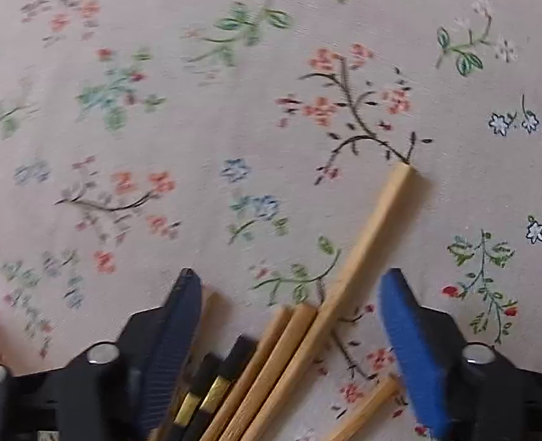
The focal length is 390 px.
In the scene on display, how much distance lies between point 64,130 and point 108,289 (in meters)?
0.08

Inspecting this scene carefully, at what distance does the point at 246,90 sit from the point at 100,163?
72 mm

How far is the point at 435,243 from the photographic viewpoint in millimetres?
142

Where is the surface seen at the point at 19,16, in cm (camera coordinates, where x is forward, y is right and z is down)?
(16.4, -14.2, -10.7)

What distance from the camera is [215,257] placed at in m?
0.16

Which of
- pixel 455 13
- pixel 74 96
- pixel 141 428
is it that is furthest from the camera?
pixel 74 96

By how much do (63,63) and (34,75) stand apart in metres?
0.02

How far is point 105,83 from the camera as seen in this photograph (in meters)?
0.16

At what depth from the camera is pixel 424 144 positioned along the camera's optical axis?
0.14 metres

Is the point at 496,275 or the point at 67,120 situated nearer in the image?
the point at 496,275

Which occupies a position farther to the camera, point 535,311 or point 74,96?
point 74,96

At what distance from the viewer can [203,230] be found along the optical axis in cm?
15.6

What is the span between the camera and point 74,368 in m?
0.07

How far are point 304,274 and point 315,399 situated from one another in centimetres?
5.6

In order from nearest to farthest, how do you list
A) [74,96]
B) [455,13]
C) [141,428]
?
1. [141,428]
2. [455,13]
3. [74,96]

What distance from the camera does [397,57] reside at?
0.14m

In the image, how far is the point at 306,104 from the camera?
14.5cm

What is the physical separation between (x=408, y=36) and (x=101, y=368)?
0.15 m

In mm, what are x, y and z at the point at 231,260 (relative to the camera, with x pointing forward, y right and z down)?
(155, -16, 16)

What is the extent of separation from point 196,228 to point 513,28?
158mm

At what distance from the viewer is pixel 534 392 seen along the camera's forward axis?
6.5cm

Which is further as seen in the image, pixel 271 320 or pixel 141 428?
pixel 271 320

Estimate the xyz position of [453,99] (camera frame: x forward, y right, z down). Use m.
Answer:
(0.136, 0.071, -0.046)
